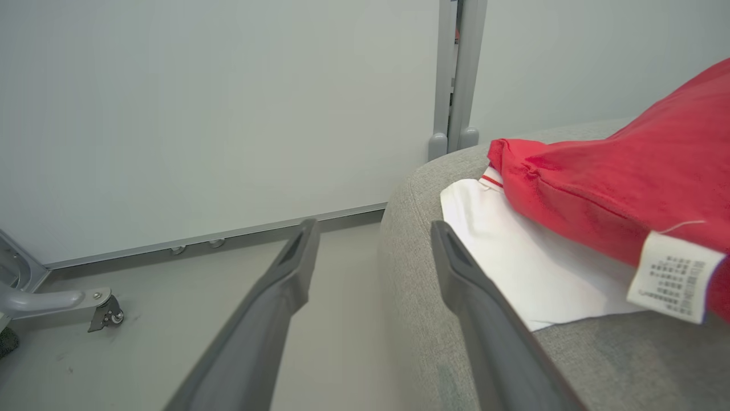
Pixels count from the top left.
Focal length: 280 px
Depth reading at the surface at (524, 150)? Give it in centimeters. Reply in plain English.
23.1cm from the camera.
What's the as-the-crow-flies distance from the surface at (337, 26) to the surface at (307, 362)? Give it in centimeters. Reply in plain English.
About 56.4cm apart.
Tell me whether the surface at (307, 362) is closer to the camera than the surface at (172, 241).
Yes
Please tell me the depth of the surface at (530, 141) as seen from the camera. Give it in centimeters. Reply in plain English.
Depth: 24.3cm.
